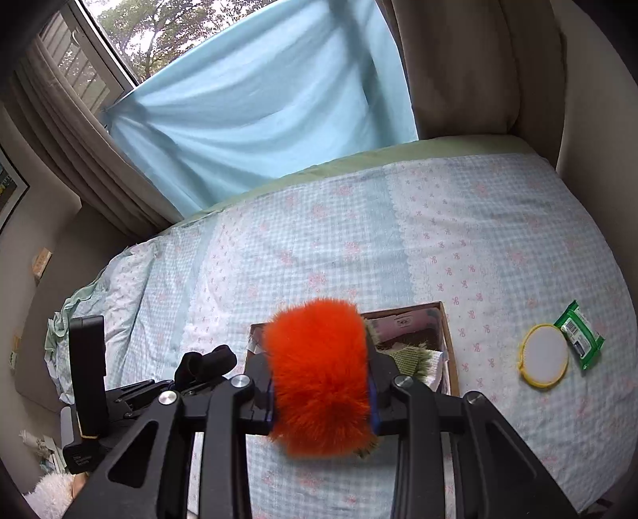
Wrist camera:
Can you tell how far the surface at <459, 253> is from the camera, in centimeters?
43.2
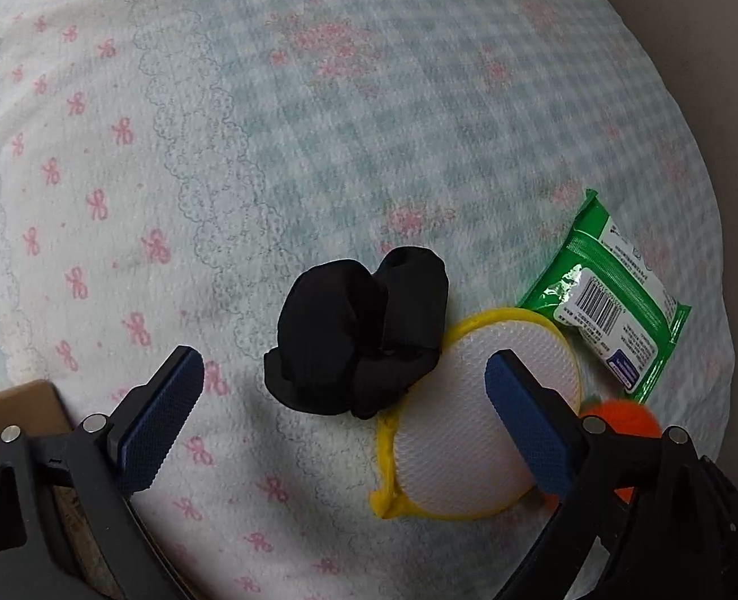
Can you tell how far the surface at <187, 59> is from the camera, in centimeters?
12.3
